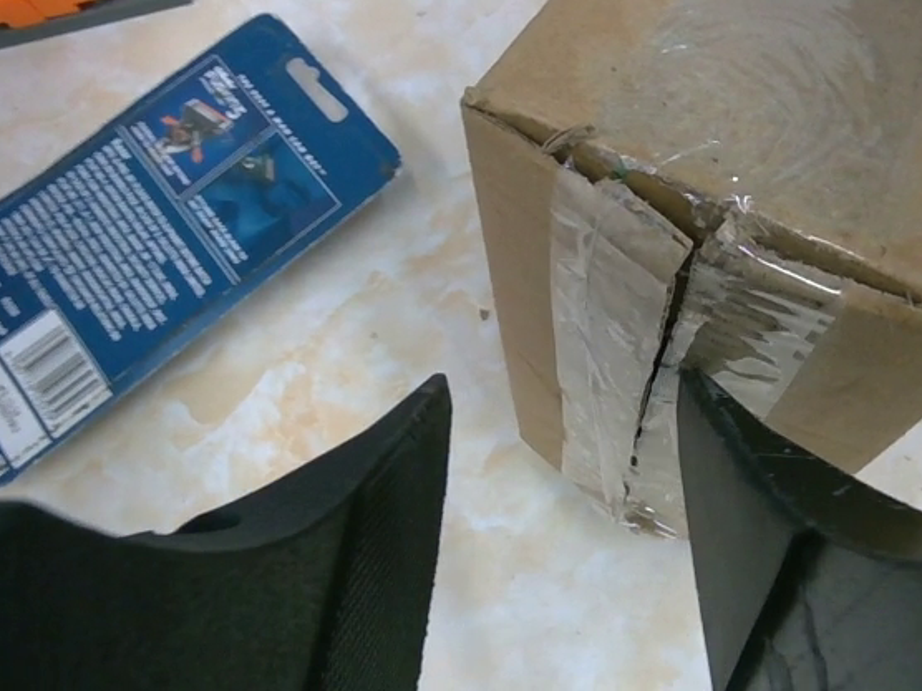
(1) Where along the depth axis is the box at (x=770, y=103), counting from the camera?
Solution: 12.2 cm
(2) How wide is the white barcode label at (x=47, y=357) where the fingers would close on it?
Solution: 2.7 cm
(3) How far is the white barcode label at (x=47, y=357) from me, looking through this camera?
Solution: 27.3 cm
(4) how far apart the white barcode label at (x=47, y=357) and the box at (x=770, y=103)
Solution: 28.6 cm
